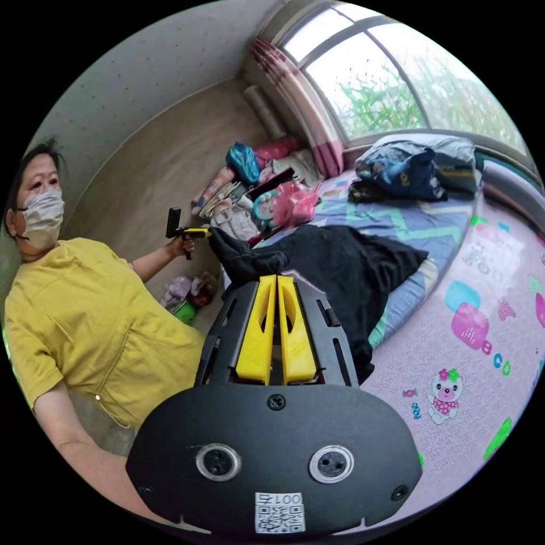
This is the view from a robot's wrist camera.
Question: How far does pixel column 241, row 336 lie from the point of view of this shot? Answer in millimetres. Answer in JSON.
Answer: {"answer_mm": 73}

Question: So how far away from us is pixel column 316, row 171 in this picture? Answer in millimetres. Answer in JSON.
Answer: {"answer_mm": 1616}

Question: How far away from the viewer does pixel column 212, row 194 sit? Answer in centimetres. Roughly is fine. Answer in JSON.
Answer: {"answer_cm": 155}

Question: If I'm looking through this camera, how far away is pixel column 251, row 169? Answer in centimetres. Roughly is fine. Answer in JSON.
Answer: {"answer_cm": 150}

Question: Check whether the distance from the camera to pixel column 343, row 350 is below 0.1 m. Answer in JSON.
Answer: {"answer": true}

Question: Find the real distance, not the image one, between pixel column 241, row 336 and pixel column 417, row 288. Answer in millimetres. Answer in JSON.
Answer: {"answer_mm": 492}

